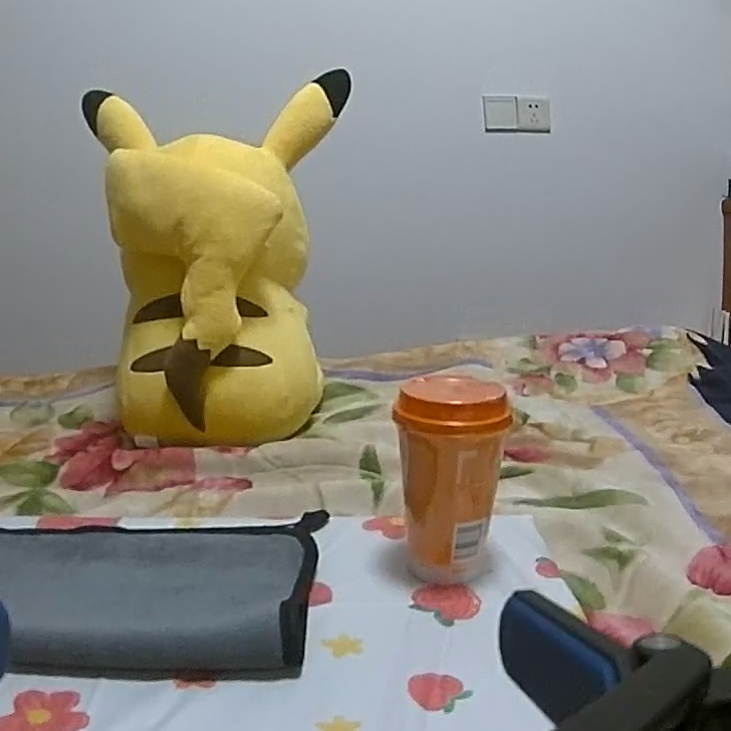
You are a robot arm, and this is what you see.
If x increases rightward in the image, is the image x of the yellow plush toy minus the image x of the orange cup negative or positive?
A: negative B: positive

A

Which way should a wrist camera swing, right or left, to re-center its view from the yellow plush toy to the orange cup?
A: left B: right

B

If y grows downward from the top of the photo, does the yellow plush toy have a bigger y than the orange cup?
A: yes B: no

B

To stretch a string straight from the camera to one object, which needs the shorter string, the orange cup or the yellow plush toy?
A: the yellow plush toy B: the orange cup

B

